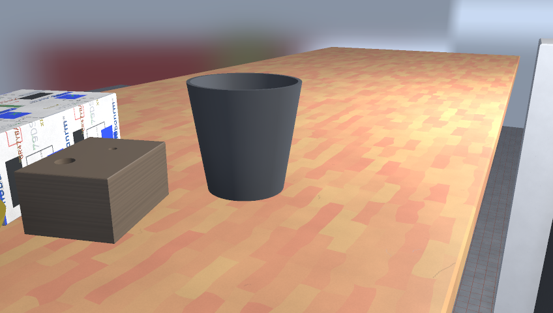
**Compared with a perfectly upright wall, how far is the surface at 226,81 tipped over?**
9°.

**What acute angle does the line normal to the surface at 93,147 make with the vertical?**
0°.

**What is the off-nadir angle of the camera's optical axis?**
72°.

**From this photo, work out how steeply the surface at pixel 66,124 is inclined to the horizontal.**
90°.

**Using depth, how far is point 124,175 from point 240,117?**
9 centimeters.

